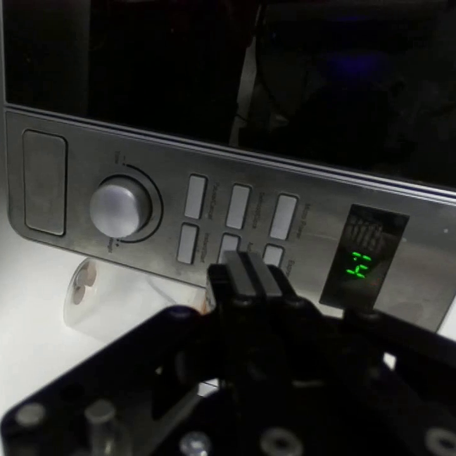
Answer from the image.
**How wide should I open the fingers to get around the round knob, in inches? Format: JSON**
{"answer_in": 1.3}

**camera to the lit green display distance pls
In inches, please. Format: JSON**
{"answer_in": 8.4}

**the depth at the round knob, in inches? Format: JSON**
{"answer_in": 9.3}

